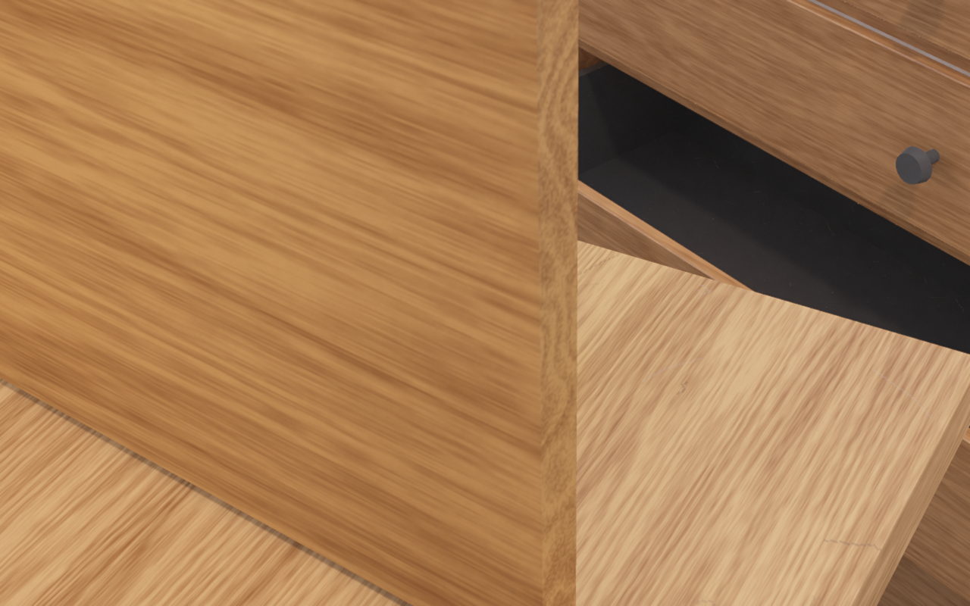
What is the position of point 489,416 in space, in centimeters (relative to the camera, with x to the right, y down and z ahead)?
(0.1, 2.6, 39.9)

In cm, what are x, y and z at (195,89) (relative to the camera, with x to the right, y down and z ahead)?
(-6.6, -4.9, 40.5)

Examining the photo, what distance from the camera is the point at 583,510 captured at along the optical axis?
0.490 metres

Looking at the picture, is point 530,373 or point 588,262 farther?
point 588,262

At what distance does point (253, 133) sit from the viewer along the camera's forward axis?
0.400m

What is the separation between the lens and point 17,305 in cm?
51.0

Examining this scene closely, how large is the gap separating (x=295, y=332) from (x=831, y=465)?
16.7 centimetres

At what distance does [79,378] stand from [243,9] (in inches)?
6.59

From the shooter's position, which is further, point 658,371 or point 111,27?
point 658,371

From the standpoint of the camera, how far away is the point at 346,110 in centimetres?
37.6

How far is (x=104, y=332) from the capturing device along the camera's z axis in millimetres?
487

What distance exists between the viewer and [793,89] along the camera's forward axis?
53.82 inches

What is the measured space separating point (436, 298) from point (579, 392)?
15.0cm

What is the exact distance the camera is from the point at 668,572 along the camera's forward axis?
470mm

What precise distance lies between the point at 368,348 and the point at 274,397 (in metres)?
0.046

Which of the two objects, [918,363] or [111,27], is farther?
[918,363]

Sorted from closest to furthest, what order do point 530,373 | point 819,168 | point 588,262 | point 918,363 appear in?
point 530,373 → point 918,363 → point 588,262 → point 819,168

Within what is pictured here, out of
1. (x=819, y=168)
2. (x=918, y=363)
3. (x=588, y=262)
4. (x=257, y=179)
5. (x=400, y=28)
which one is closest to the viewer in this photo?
(x=400, y=28)

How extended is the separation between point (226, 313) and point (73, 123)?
0.202ft

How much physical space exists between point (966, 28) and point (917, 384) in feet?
2.409

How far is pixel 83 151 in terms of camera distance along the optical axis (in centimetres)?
44.7

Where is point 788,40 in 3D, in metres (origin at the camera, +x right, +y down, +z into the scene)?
(0.232, -0.201, 1.350)

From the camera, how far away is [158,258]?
0.451m
